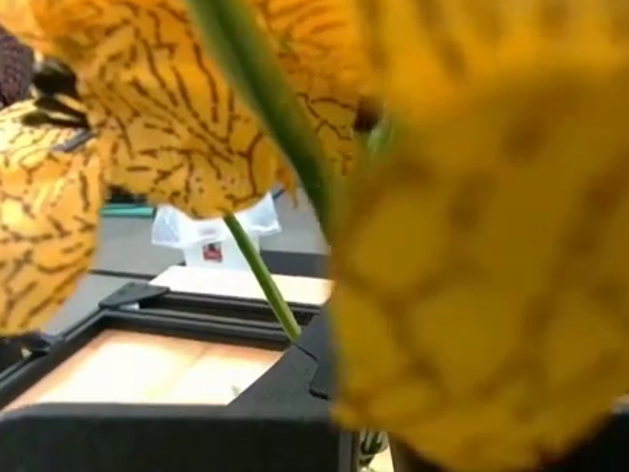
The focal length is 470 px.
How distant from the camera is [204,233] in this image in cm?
223.2

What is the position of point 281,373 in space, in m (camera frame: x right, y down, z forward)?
(-0.005, 0.019, 0.067)

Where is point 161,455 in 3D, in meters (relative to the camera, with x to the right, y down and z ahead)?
(-0.012, 0.017, 0.037)

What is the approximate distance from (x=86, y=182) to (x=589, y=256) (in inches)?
3.17

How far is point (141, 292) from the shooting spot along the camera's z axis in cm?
60.0

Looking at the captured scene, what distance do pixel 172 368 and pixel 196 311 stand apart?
10.5 cm

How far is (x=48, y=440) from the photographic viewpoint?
1.43 inches

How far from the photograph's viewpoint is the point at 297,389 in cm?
6.2

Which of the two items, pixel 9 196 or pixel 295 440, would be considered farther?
pixel 9 196

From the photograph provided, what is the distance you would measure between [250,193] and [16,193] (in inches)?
1.66

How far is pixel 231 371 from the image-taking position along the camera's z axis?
474mm

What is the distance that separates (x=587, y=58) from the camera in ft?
0.133

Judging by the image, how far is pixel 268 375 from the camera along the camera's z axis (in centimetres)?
6.7

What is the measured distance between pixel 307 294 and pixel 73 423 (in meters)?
0.583

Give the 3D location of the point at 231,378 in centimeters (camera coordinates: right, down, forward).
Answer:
(-8.1, 14.0, 46.4)

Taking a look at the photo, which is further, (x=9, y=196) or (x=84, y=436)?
(x=9, y=196)

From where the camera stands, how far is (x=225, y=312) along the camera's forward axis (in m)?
0.571

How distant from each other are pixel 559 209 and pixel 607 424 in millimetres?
19

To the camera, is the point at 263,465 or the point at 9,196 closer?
the point at 263,465

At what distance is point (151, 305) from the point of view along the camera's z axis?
0.590m
